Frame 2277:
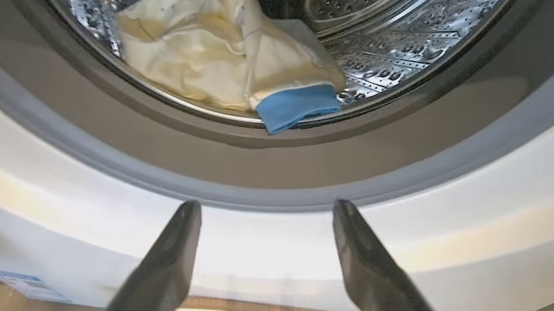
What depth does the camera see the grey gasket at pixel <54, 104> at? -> ~20.8 centimetres.
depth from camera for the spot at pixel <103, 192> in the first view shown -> ~23.0 centimetres.
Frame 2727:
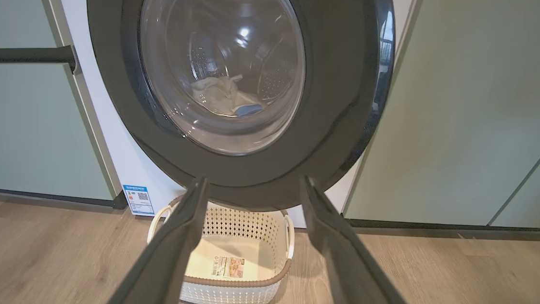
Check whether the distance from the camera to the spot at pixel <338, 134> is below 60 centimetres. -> Yes.
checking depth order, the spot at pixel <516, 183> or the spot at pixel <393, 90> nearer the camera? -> The spot at pixel <393, 90>.
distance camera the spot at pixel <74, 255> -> ~57.7 centimetres.
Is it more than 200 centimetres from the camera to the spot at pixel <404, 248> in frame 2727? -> No.
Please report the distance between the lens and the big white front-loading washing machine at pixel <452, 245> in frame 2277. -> ~21.8 centimetres.
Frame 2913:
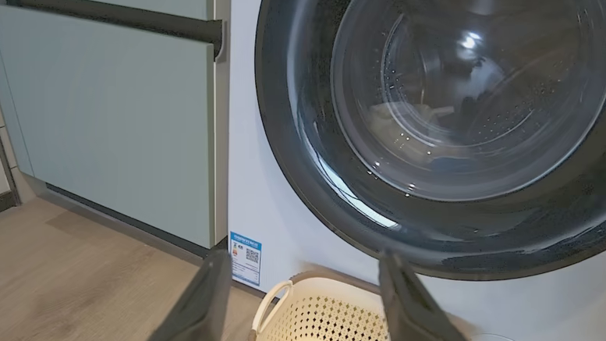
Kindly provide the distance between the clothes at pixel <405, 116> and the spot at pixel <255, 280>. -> ~41.8 centimetres.
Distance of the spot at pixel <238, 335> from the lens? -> ~65.4 centimetres.
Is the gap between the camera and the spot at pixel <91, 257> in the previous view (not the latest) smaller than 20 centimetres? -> No.
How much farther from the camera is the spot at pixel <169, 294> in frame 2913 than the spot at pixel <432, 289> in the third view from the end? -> 46.5 centimetres.
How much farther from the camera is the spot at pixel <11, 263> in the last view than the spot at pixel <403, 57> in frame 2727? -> 37.0 centimetres.
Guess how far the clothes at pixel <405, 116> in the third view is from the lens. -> ~49.0 centimetres.
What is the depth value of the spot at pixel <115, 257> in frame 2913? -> ~81.4 centimetres.
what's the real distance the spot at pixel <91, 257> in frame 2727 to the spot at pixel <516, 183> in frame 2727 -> ~107.2 centimetres.
